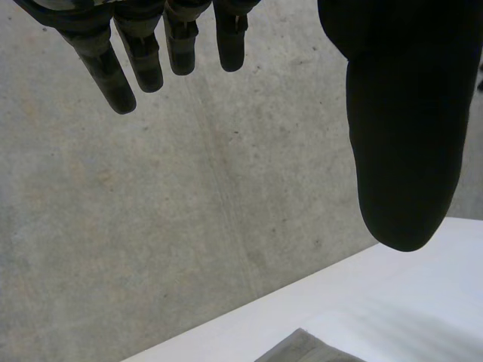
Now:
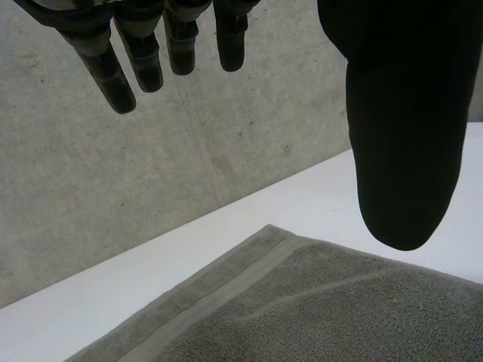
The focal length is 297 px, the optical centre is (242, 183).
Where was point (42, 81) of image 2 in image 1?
[111, 190]
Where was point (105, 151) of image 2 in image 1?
[154, 248]
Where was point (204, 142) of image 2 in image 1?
[241, 238]
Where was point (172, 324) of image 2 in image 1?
out of view
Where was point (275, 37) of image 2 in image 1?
[305, 145]
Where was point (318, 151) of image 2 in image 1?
[348, 244]
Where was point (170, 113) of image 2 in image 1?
[212, 213]
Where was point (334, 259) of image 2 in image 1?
out of view
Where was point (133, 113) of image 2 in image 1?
[181, 214]
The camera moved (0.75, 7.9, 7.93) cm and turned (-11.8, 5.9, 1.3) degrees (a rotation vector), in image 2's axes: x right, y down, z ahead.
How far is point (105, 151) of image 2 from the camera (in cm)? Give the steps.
Same point in image 1: (154, 248)
Lens distortion: small
Corrected for the turn = (154, 248) rotated by (11.8, -5.9, -1.3) degrees = (123, 189)
Disparity in y = 189 - 151 = 38 px
Pixels from centre = 189 - 183 = 6 px
Depth = (focal length * move down - pixels from centre * move ahead) / disparity = (297 * 7.9 - 6 * 7.93) / 38 = (2346.3 - 47.58) / 38 = 2298.72 / 38 = 60.5 cm
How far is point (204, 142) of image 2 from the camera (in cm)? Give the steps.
Same point in image 1: (241, 238)
Lens distortion: small
Corrected for the turn = (241, 238) rotated by (11.8, -5.9, -1.3) degrees = (211, 177)
Disparity in y = 177 - 142 = 35 px
Pixels from centre = 177 - 183 = -6 px
Depth = (focal length * move down - pixels from centre * move ahead) / disparity = (297 * 7.9 - (-6) * 7.93) / 35 = (2346.3 - (-47.58)) / 35 = 2393.88 / 35 = 68.4 cm
